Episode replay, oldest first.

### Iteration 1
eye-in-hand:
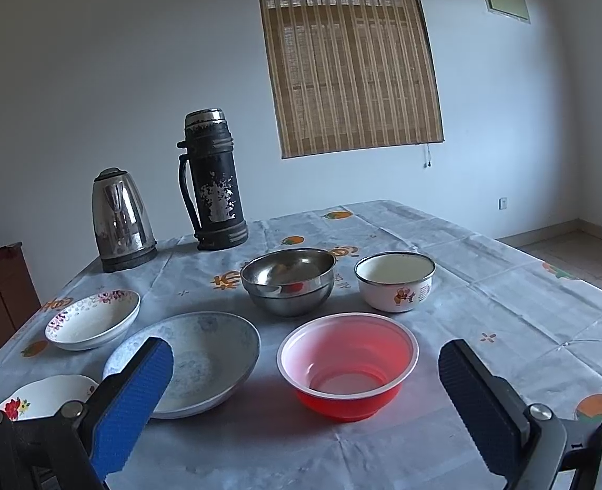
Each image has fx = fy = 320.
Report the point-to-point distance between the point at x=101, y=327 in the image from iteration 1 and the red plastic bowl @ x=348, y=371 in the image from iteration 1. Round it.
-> 0.4 metres

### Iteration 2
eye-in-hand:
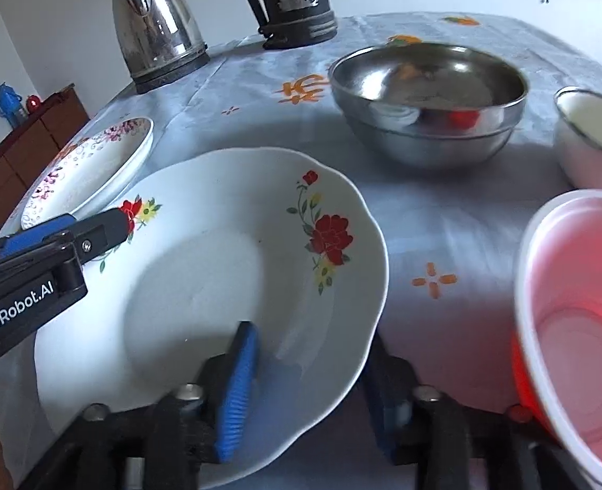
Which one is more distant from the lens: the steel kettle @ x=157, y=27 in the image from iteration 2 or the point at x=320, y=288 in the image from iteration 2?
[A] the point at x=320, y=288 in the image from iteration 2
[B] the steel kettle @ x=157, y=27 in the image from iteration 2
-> [B] the steel kettle @ x=157, y=27 in the image from iteration 2
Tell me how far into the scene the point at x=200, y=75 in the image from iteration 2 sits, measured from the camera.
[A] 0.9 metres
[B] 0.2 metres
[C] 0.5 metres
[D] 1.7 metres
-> [C] 0.5 metres
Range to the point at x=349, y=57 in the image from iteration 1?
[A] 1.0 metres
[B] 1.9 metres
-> [B] 1.9 metres
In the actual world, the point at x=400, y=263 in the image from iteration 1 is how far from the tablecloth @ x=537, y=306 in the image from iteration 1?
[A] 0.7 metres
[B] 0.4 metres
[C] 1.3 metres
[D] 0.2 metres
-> [D] 0.2 metres
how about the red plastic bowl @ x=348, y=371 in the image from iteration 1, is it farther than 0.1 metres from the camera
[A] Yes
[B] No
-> [A] Yes
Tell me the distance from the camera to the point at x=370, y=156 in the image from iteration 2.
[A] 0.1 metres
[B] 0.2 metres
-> [B] 0.2 metres
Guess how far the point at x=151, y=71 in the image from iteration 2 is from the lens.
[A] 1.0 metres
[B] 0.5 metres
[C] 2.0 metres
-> [B] 0.5 metres
